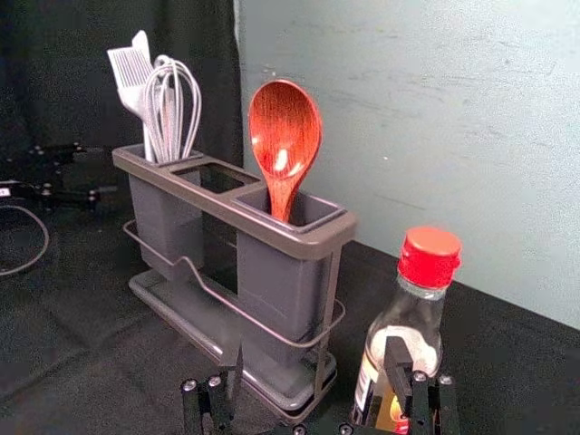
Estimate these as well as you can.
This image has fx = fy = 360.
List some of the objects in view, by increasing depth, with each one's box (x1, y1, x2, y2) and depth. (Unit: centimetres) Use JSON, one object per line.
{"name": "glass bottle with red cap", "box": [351, 227, 461, 434], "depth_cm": 18.4}
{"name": "gray utensil holder", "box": [236, 188, 344, 364], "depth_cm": 23.5}
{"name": "red wooden spoon", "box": [248, 80, 322, 222], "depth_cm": 25.7}
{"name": "white whisk", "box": [142, 55, 201, 163], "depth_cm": 27.2}
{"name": "white spatula", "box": [131, 30, 155, 162], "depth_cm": 31.6}
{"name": "gray utensil holder", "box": [125, 145, 204, 281], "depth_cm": 32.8}

